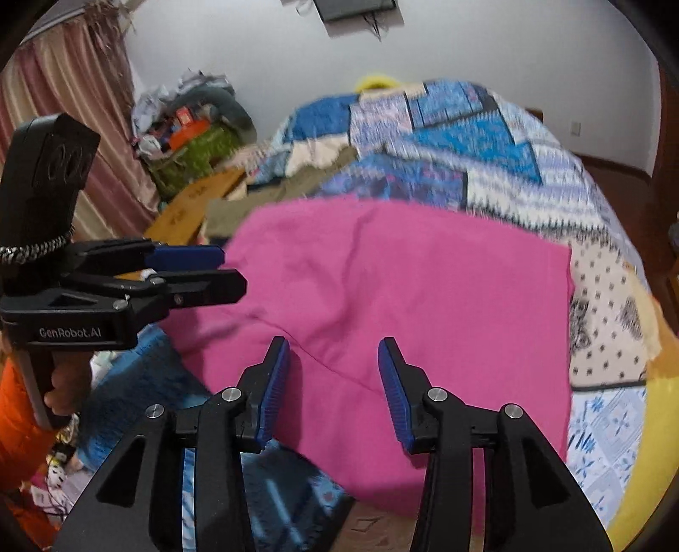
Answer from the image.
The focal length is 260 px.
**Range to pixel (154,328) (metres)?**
0.185 m.

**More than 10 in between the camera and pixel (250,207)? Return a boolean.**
True

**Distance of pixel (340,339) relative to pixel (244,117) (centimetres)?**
178.9 cm.

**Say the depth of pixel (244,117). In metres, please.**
1.418 m.

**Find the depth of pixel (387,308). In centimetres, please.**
15.9 cm.

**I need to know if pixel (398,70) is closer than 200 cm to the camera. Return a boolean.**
True

